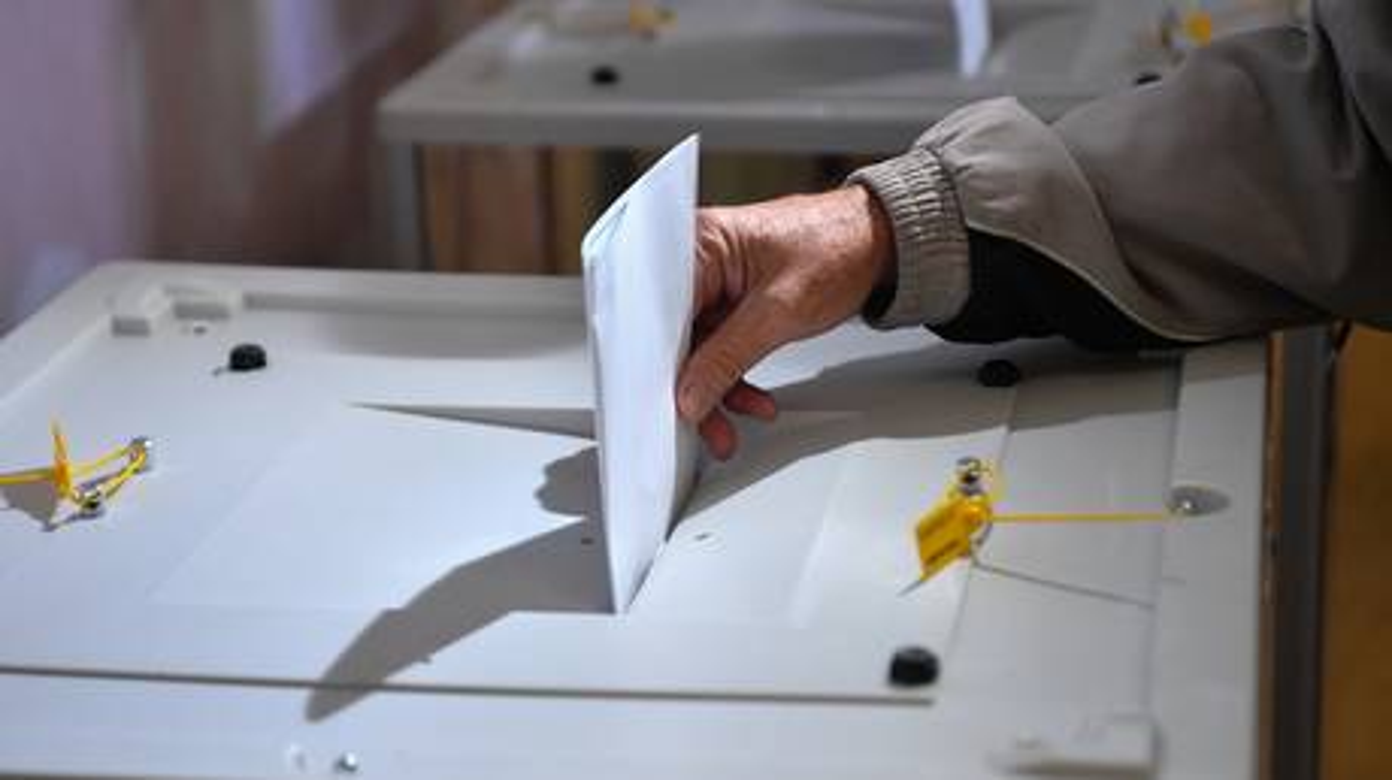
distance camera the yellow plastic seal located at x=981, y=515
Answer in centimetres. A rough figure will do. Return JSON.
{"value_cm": 158}
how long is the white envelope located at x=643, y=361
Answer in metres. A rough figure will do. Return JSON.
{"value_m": 0.20}
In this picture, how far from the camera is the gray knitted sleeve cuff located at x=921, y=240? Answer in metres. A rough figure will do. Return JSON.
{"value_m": 1.74}
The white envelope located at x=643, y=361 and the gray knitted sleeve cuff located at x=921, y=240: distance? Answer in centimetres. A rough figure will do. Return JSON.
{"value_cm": 21}
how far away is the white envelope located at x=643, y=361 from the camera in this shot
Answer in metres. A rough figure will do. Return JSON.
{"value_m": 1.59}
